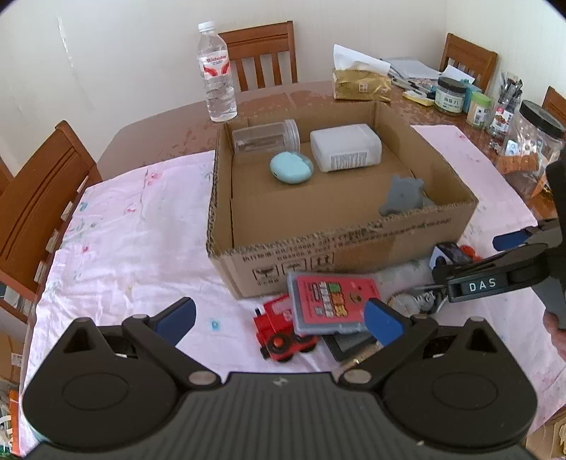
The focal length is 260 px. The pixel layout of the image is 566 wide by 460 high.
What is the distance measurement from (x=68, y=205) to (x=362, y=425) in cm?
66.0

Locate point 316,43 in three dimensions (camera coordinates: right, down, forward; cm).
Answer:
(18.4, -97.1, 104.7)

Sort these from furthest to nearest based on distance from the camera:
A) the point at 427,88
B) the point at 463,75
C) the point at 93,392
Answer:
the point at 463,75
the point at 427,88
the point at 93,392

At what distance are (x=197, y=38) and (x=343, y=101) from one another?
918 mm

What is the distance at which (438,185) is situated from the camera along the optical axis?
0.263m

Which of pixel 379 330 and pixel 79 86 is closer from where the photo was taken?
pixel 379 330

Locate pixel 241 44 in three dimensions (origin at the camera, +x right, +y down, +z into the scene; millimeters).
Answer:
(-173, -881, 958)

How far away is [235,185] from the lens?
1.123ft

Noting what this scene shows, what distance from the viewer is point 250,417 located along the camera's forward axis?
46mm

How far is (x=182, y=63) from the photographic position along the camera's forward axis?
1018mm

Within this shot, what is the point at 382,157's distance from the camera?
35.2 cm

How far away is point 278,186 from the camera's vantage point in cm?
33.3

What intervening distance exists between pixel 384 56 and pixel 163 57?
3.797ft

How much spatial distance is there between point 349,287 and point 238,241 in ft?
0.414

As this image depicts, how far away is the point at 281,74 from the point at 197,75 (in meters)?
0.414

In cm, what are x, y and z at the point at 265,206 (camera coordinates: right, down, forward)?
(-1.7, -3.7, 30.8)

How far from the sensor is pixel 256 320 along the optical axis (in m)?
0.217

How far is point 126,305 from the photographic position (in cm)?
25.6

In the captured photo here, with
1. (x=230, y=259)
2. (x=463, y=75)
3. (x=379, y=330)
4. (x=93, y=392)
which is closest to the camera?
(x=93, y=392)

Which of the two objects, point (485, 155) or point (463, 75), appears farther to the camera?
point (463, 75)

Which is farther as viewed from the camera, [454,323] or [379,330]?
[454,323]

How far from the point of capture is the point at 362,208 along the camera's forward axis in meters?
0.291

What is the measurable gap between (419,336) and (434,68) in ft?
5.815
